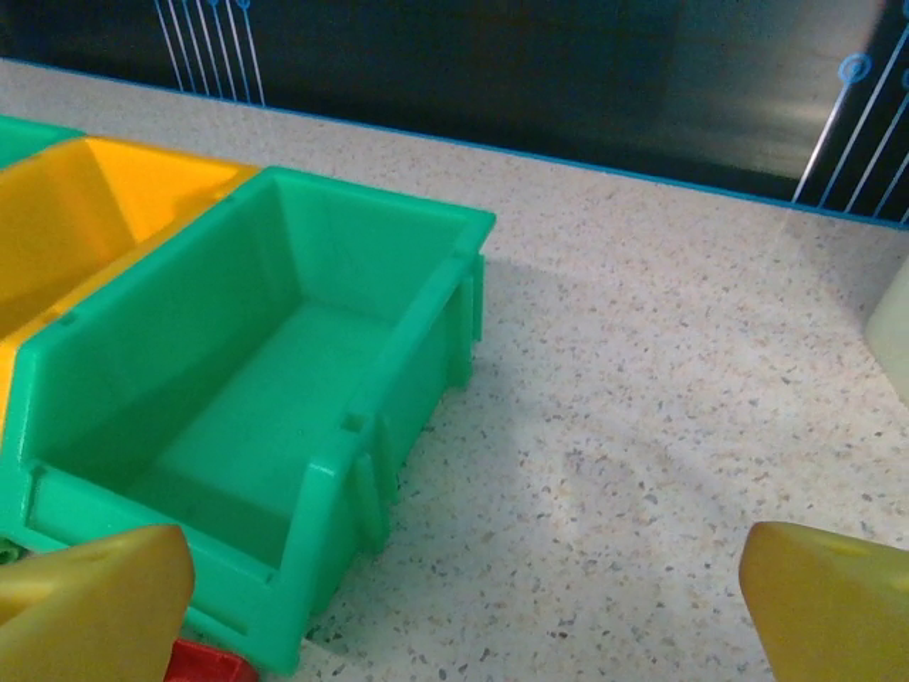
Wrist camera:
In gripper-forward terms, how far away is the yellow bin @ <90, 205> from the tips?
0.243 m

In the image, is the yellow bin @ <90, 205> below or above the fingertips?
Above

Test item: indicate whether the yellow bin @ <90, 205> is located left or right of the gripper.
Left

